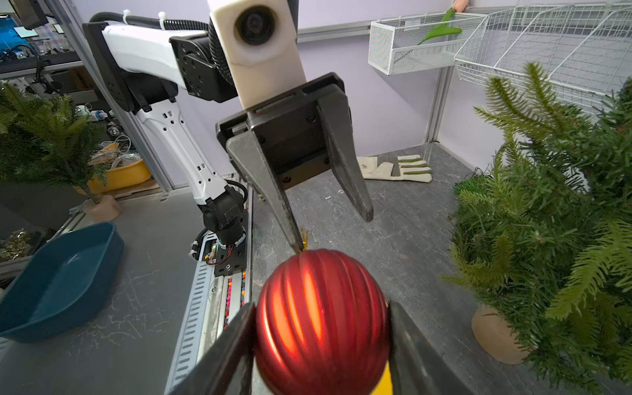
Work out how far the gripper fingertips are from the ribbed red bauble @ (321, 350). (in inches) Roughly 1.1 in
